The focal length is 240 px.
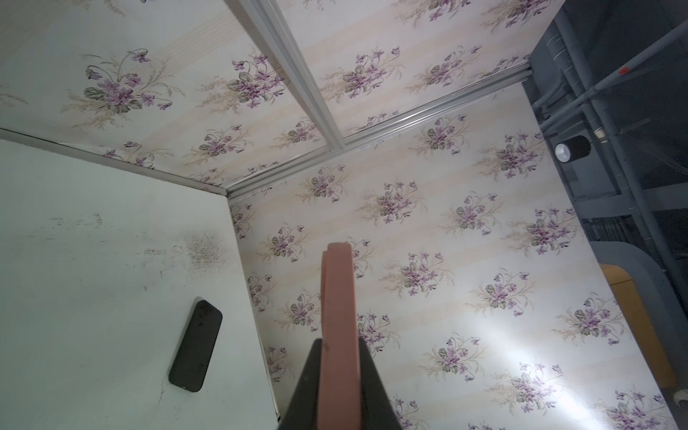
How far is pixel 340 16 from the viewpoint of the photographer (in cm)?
39.2

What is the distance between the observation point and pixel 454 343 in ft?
2.26

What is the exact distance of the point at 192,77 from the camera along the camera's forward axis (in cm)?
40.2

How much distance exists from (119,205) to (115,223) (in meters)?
0.04

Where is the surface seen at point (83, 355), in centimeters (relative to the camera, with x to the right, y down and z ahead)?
(-34.5, 18.0, 32.5)

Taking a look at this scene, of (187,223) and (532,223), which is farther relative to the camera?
(532,223)

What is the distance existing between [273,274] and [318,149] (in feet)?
1.35

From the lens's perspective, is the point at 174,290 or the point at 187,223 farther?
the point at 187,223

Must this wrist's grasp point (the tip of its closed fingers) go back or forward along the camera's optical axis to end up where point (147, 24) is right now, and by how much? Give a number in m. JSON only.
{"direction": "forward", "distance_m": 0.215}

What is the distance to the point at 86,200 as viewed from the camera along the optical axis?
388 mm

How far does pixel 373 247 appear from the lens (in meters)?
0.75

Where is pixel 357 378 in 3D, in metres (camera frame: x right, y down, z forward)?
(0.005, 0.045, 0.069)

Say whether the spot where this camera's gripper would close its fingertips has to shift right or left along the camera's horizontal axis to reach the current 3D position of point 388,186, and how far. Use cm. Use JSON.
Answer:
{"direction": "right", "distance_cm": 15.1}

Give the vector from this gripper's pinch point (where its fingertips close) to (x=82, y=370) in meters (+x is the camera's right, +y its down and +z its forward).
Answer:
(-0.341, 0.146, 0.224)

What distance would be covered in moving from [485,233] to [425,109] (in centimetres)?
38.2

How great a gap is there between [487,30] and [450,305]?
2.121 ft

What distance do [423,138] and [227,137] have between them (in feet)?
1.81

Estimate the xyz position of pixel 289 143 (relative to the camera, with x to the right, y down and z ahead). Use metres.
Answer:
(-0.144, -0.184, 0.692)

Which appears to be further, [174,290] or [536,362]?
[536,362]

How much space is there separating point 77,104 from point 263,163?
0.42 metres

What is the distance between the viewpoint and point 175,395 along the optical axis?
0.42 m

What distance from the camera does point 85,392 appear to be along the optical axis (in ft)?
1.03

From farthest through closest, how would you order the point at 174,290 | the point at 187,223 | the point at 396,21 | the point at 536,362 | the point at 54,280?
the point at 536,362 > the point at 187,223 > the point at 174,290 > the point at 396,21 > the point at 54,280

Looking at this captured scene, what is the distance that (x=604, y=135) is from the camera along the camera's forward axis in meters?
1.86

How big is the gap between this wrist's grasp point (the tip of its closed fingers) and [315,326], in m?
0.73

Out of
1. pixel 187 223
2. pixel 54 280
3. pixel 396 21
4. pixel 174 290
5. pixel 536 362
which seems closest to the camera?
pixel 54 280

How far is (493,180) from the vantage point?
2.303 feet
